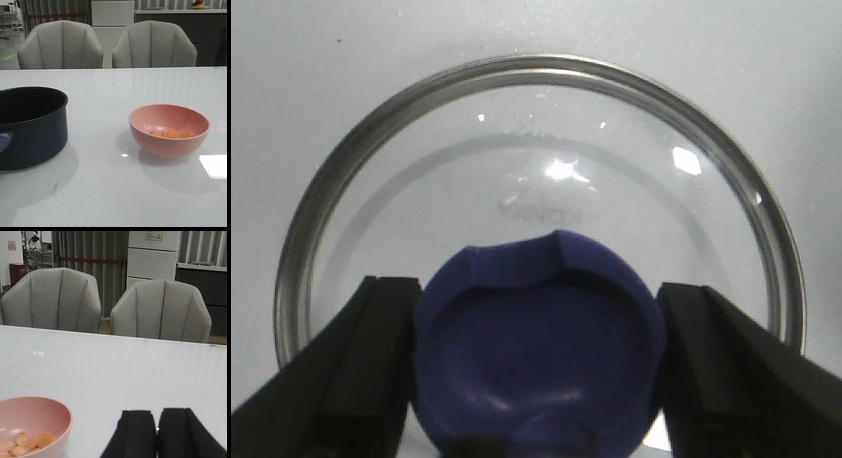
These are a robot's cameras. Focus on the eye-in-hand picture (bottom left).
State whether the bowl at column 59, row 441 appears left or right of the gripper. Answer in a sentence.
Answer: Measured against the claw, the bowl at column 59, row 441 lies left.
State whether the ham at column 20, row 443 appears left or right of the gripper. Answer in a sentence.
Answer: Measured against the claw, the ham at column 20, row 443 lies left.
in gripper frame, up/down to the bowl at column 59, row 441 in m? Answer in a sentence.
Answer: In the gripper's frame, the bowl at column 59, row 441 sits relative to its pointing line, up or down, at 0.131 m down.
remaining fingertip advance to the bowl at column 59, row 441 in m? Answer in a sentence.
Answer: The along-axis distance from the fingertips to the bowl at column 59, row 441 works out to 0.158 m.
